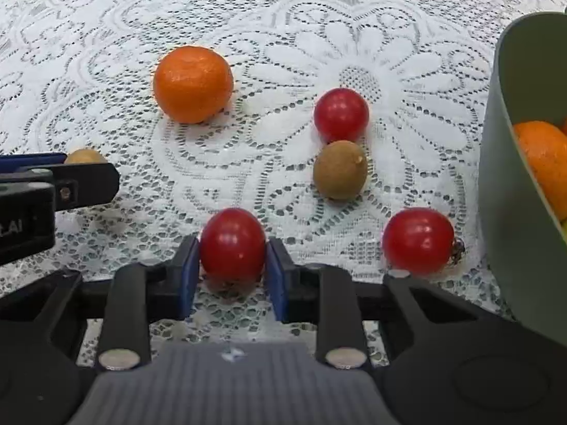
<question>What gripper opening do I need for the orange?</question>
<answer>1.8 inches.</answer>
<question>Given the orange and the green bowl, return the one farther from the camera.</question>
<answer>The orange.</answer>
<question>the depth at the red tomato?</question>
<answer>5.5 inches.</answer>
